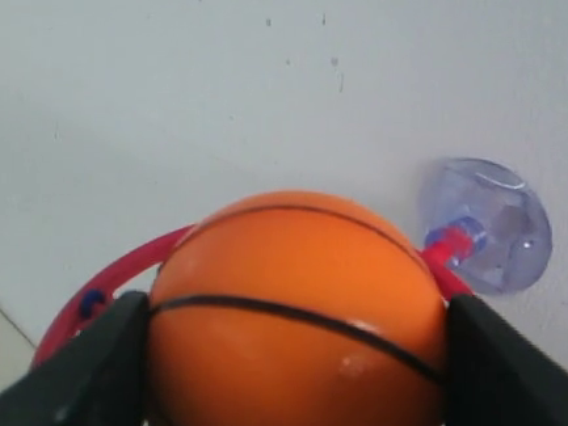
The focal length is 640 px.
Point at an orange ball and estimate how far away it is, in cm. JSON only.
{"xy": [297, 350], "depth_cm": 9.4}
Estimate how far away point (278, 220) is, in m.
0.105
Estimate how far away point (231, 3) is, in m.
0.243
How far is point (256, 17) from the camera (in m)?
0.236
